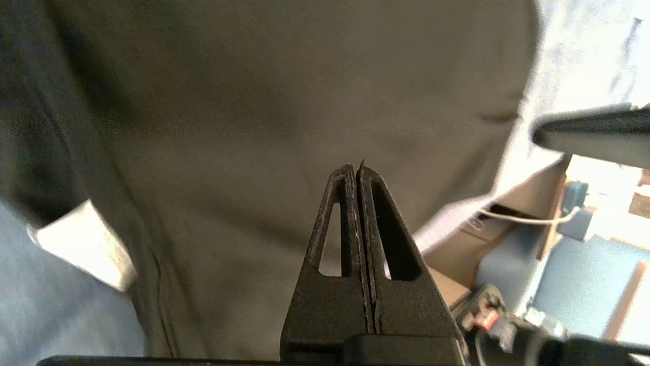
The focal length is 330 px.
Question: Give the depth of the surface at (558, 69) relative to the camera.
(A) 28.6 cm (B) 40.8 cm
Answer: (B) 40.8 cm

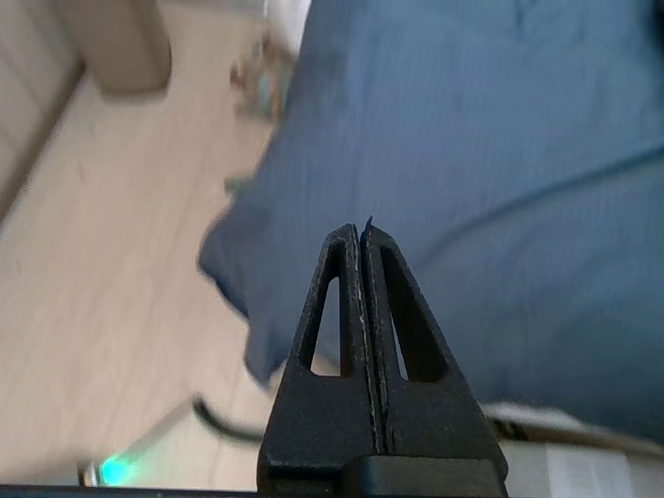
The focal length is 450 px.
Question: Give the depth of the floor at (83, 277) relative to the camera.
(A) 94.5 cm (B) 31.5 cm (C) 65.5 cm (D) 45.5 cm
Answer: (A) 94.5 cm

